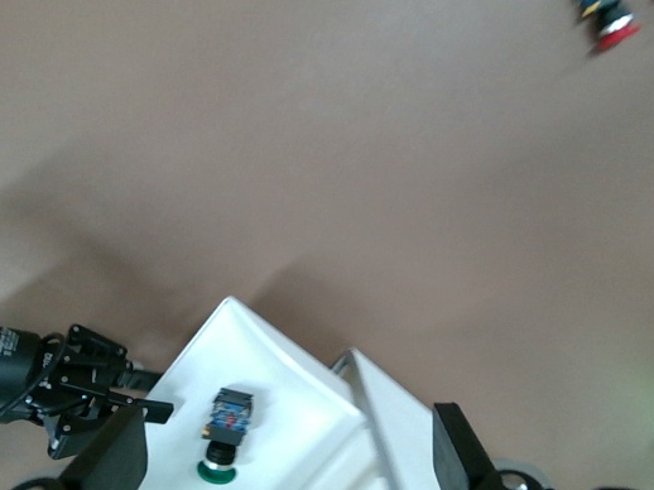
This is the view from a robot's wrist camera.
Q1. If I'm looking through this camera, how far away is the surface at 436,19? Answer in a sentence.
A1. Seen from the camera, the surface at 436,19 lies at a depth of 50.4 centimeters.

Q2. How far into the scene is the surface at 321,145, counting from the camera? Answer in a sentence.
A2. In this image, the depth of the surface at 321,145 is roughly 51.9 centimeters.

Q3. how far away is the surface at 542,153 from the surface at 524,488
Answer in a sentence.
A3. A string stretched from the surface at 524,488 to the surface at 542,153 would measure 49.8 centimeters.

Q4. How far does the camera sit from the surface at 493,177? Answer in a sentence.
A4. The photo places the surface at 493,177 at a depth of 53.6 centimeters.

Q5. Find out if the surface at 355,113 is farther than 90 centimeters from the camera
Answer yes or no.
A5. No.

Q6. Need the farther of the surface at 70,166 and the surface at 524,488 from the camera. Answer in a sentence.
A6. Between the surface at 70,166 and the surface at 524,488, the greater distance from the camera belongs to the surface at 70,166.

